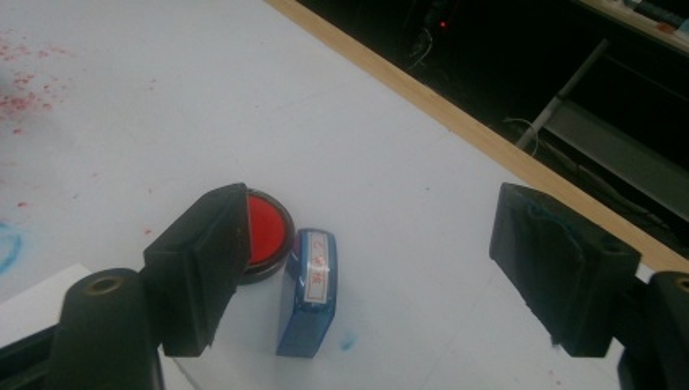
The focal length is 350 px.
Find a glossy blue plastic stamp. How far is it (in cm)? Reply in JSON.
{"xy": [309, 281], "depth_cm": 16.3}
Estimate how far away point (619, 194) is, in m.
1.418
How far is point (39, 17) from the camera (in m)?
0.334
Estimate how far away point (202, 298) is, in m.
0.070
